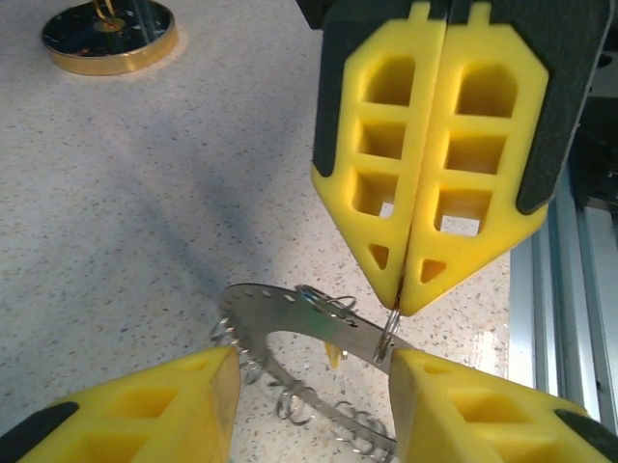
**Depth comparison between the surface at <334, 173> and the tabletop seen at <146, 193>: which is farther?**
The tabletop seen at <146, 193> is more distant.

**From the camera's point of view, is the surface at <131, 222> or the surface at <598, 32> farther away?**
I think the surface at <131, 222>.

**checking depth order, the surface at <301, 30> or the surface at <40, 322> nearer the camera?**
The surface at <40, 322> is the nearer one.

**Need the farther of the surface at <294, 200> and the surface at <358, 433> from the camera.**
The surface at <294, 200>.

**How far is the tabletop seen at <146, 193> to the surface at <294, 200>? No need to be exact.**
I get 13 cm.

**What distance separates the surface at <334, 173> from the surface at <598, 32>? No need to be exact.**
approx 5 cm

